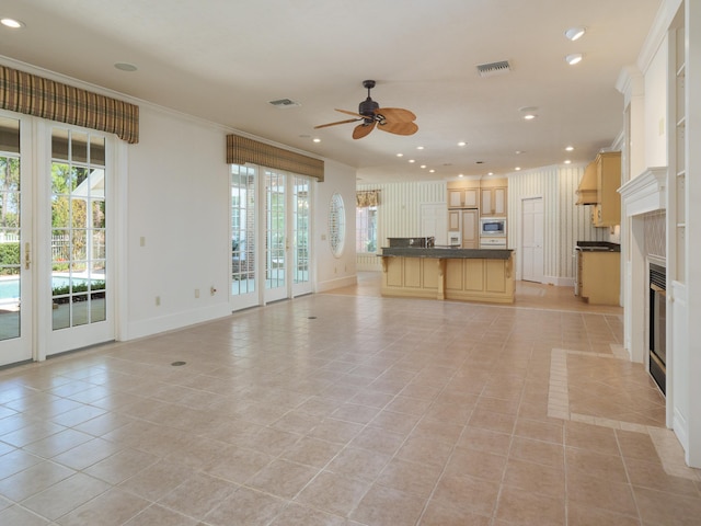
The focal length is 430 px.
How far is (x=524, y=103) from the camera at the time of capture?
17.5 ft

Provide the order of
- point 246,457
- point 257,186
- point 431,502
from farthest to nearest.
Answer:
point 257,186 → point 246,457 → point 431,502

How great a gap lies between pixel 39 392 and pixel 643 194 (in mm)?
4893

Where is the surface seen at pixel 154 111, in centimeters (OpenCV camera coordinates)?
(-241, -187, 536)

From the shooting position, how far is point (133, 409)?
3.05 meters

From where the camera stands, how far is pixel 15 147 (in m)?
4.09

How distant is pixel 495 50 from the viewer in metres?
3.81

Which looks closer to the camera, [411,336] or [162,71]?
[162,71]

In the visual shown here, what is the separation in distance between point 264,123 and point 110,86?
2115 mm

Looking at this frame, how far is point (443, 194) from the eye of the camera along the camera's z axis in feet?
42.0

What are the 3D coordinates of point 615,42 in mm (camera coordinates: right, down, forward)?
(2232, -1863, 3666)

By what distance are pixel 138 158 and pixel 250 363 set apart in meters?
2.89

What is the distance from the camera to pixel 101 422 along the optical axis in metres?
2.83

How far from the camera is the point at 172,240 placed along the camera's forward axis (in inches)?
224

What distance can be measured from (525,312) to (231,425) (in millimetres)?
5261

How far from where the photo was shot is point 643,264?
13.1 feet

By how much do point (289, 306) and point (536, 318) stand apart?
154 inches

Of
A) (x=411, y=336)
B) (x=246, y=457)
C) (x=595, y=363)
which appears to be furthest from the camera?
(x=411, y=336)

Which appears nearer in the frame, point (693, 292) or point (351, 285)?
point (693, 292)

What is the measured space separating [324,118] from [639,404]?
4792mm

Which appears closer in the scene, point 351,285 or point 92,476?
point 92,476

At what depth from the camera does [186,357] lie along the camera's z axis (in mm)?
4367

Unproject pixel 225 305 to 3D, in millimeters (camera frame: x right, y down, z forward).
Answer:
(-1904, 640, 6594)
